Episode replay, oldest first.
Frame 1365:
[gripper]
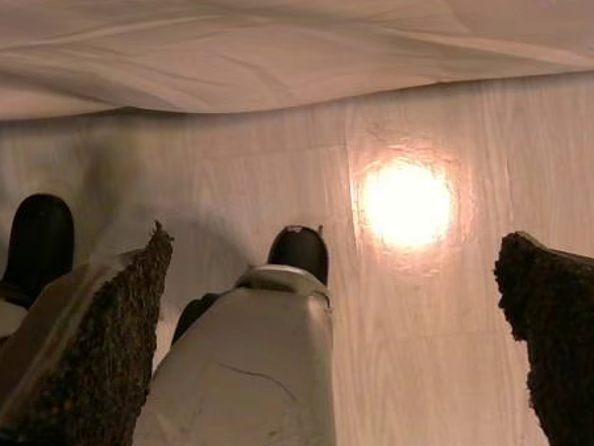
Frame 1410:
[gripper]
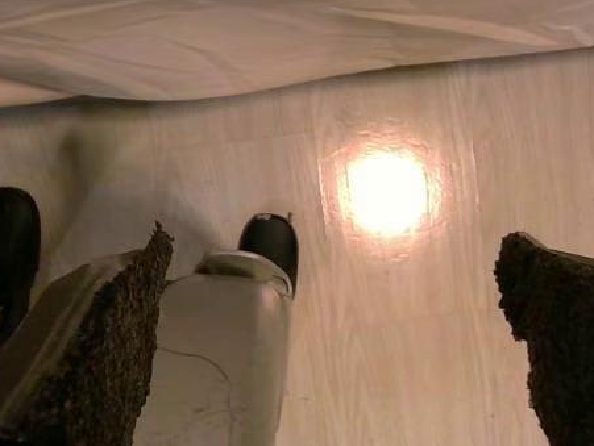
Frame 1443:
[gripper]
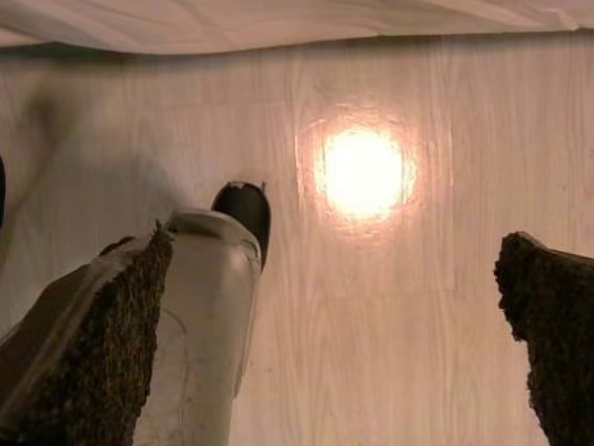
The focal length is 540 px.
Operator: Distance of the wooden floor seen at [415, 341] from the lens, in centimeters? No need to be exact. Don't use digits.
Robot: sixty-eight centimetres
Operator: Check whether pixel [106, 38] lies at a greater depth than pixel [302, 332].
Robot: no
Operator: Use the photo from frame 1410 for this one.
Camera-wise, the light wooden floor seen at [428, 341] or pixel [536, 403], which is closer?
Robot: pixel [536, 403]
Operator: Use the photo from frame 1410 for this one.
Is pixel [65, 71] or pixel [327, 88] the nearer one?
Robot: pixel [65, 71]
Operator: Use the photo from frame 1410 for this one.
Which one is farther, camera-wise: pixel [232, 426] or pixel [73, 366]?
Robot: pixel [232, 426]
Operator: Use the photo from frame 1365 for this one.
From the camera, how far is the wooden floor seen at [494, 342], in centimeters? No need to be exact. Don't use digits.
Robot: sixty-five centimetres
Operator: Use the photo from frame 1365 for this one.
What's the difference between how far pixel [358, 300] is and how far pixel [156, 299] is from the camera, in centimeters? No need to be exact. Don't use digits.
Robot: fifty-five centimetres
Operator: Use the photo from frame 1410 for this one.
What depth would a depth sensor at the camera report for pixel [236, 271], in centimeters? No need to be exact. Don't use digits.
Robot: thirty centimetres
